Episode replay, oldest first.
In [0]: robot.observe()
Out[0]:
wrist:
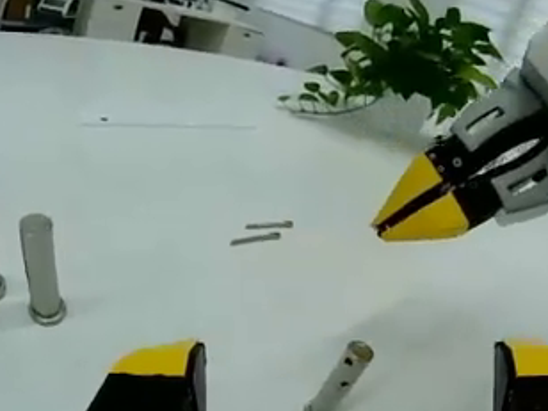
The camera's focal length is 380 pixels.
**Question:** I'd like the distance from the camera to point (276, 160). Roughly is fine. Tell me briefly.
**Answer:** I'd say 0.51 metres.

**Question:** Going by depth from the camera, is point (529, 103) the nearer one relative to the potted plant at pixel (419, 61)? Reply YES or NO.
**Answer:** YES

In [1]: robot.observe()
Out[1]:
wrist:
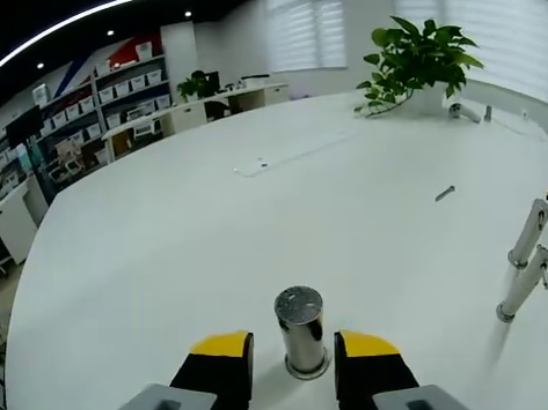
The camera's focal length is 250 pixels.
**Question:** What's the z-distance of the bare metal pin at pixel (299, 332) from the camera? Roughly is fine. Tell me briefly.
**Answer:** Depth: 0.09 metres.

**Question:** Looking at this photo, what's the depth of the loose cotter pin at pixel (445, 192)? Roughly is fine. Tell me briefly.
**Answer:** Around 0.26 metres.

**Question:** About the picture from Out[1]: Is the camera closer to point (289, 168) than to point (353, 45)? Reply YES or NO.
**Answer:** YES

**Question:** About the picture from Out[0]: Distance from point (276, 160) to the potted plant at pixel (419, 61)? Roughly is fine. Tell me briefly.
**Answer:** That's roughly 0.46 metres.

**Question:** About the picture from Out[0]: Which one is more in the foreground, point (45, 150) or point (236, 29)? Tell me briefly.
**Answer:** Point (45, 150) sits closer.

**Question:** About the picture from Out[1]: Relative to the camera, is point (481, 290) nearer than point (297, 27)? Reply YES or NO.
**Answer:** YES

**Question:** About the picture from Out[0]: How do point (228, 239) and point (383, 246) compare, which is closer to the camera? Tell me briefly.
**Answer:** Point (228, 239) is the nearer one.

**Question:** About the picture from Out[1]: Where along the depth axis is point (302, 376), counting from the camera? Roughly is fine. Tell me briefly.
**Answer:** 0.12 metres from the camera.

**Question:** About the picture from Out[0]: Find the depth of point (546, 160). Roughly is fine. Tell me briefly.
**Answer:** About 0.16 metres.

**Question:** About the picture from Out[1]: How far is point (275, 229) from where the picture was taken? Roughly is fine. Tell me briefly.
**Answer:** 0.25 metres or so.

